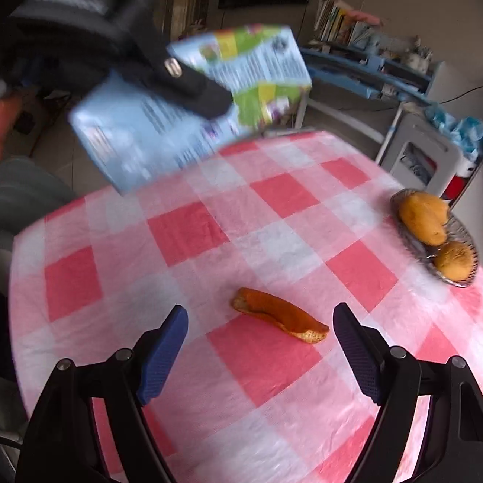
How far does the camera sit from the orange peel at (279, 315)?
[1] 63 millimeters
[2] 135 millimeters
2

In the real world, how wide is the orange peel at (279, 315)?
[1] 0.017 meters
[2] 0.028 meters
1

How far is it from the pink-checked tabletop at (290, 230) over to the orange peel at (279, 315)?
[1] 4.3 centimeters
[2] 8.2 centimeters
2

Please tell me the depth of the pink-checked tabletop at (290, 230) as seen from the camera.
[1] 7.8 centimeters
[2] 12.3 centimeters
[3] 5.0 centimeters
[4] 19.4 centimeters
4

